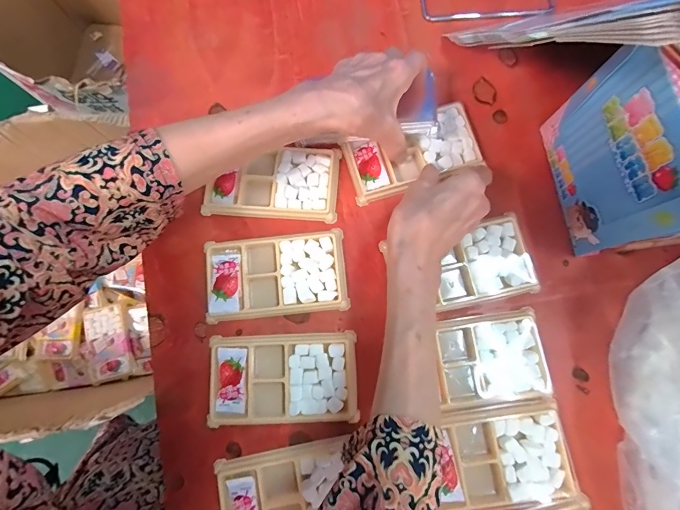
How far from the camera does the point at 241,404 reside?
1.014 feet

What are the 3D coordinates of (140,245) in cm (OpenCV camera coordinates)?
(-17.4, -0.8, 29.7)

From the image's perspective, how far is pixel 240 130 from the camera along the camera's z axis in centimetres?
25.0

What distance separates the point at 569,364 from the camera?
0.320 meters

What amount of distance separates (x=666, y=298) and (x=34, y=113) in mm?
724

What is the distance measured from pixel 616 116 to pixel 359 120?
0.200 m

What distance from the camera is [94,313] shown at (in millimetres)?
631

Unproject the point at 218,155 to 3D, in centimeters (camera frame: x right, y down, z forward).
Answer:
(-9.1, -7.5, 25.5)

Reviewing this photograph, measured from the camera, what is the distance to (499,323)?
31.8cm

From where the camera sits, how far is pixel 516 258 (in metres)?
0.330

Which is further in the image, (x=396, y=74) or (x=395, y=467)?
(x=396, y=74)

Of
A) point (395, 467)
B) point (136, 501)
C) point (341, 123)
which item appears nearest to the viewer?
point (395, 467)

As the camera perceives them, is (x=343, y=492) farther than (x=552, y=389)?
No

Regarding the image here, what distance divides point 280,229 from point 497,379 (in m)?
0.252

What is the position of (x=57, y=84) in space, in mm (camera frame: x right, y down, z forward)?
(-752, -453, 906)

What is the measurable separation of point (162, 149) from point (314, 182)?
0.148 meters

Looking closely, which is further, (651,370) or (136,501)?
(136,501)

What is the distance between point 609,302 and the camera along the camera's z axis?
1.073 feet

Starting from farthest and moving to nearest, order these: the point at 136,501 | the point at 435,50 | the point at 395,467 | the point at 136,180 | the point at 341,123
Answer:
the point at 435,50 > the point at 136,501 > the point at 341,123 > the point at 136,180 > the point at 395,467

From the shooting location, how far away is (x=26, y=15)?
1.098 m

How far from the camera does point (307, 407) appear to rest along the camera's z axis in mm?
307

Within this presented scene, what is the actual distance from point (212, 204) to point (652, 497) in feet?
1.497

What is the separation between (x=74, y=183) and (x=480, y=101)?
379mm
